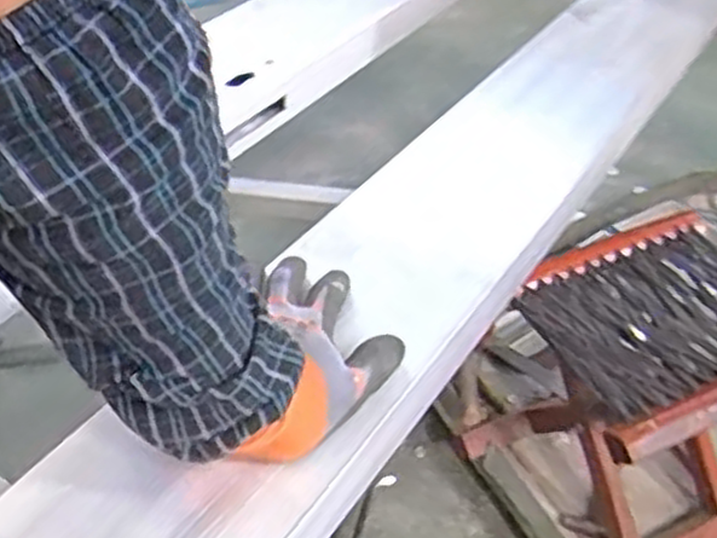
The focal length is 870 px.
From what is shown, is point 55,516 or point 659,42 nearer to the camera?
point 55,516

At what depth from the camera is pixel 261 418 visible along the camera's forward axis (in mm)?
456

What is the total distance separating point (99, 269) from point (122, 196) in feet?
0.124

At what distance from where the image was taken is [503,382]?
122.4cm

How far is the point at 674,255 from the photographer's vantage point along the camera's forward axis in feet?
3.290

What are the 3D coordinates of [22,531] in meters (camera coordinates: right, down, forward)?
(-0.181, 0.141, 0.474)

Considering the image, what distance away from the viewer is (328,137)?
1.845 metres

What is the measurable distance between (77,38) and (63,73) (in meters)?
0.013

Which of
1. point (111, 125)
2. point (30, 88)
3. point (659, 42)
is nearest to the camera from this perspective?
point (30, 88)

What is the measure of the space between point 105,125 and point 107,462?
0.911 feet

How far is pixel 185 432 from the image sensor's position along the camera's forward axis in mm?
450

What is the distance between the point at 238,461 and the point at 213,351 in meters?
0.118

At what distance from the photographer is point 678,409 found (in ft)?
2.731

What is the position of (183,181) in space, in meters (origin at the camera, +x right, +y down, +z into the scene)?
(-0.068, -0.034, 0.338)

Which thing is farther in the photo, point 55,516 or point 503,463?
point 503,463

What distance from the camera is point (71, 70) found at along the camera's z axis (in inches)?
10.77

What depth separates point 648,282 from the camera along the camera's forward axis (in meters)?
0.977

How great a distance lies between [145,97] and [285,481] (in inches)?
10.94

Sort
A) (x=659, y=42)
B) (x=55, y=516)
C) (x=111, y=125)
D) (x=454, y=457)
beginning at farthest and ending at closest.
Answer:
(x=454, y=457), (x=659, y=42), (x=55, y=516), (x=111, y=125)

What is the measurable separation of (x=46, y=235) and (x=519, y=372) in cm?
98.4

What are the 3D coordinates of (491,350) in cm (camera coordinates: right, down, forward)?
(19.4, 11.7, 125.7)

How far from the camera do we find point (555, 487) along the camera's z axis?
3.581ft

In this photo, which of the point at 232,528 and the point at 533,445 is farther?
the point at 533,445
